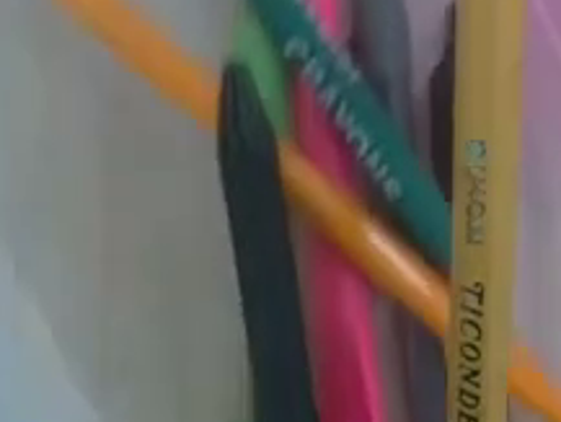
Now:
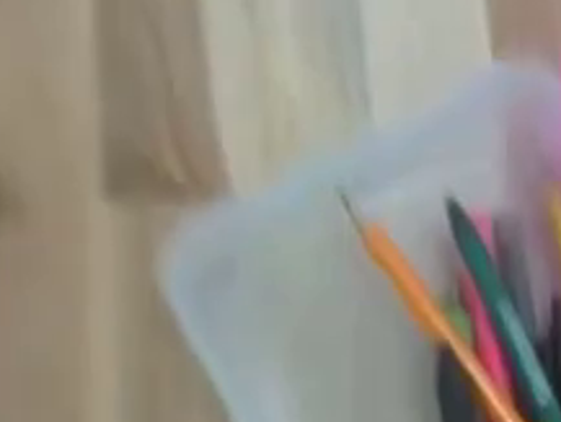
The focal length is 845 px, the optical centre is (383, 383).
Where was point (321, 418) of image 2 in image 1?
[40, 212]
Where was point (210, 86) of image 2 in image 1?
out of view
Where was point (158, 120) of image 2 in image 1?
out of view
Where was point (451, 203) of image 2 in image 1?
out of view
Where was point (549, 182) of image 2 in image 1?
out of view
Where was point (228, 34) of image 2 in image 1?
out of view
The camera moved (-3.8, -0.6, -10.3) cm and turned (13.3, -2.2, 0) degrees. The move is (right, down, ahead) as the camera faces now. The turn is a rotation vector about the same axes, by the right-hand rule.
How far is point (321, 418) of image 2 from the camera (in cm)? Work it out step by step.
Match in image 1: (40, 212)
Lens distortion: small
Without the rotation = (40, 212) rotated by (-13.3, 2.2, 0) degrees = (83, 411)
Disparity in x = 83 - 321 = -238 px
Pixels from centre = 83 - 383 = -300 px
Depth = (focal length * move right - pixels from centre * move ahead) / disparity = (845 * (-3.8) - (-300) * (-10.3)) / (-238) = (-3211 - 3090) / (-238) = -6301 / (-238) = 26.5 cm
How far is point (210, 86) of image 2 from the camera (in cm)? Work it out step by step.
Match in image 1: out of view, so can't triangulate
Depth ≈ 27.4 cm
